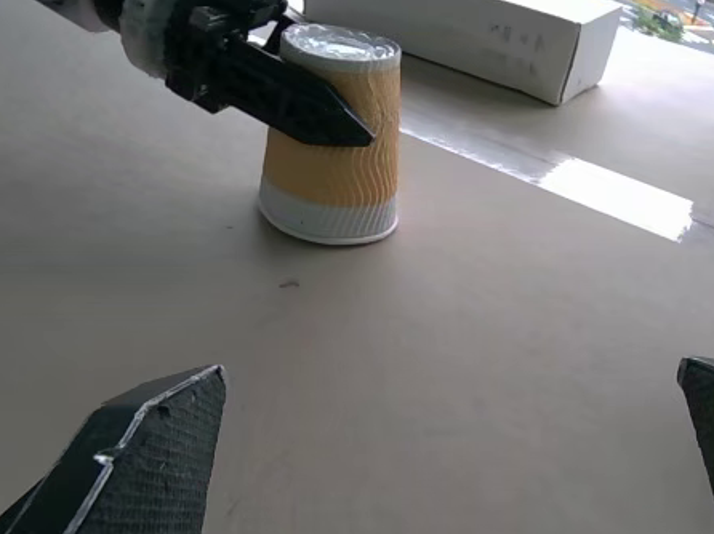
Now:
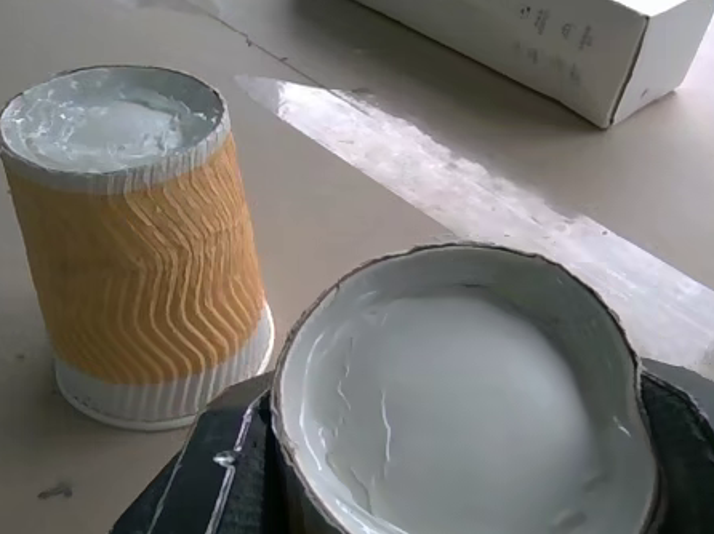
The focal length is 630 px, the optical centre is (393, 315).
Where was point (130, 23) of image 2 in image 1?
hidden
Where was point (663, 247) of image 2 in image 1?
[613, 162]
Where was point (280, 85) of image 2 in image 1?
hidden
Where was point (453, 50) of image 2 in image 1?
[440, 64]
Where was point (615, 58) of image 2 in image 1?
[560, 55]
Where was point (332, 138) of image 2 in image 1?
hidden
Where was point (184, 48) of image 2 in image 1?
hidden
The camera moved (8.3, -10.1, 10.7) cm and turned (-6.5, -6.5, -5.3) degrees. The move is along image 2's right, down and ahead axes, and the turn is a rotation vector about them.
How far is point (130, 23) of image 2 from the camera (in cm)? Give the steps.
Match in image 1: hidden, so can't triangulate
Depth by eye ≈ 37.4 cm
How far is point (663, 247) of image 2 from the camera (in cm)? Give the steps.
Match in image 1: (613, 162)
Lens distortion: small
Corrected for the turn = (613, 162) rotated by (6.5, 6.5, 5.3) degrees = (724, 101)
Disparity in y = 101 - 247 = -146 px
Pixels from centre = 101 - 315 = -214 px
Depth = (focal length * move down - pixels from centre * move ahead) / disparity = (630 * (-10.1) - (-214) * 10.7) / (-146) = (-6363 - (-2289.8)) / (-146) = -4073.2 / (-146) = 27.9 cm
